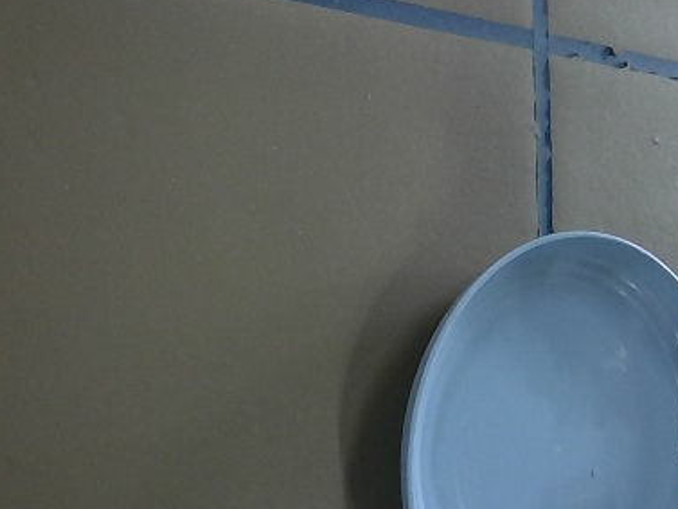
Of the point at 132,375 and the point at 416,78, which is a longer way from the camera?
The point at 416,78.

camera to the point at 112,29 distance pls
~0.302 m.

What is the distance between the camera and the point at 553,400?
~0.383 m.

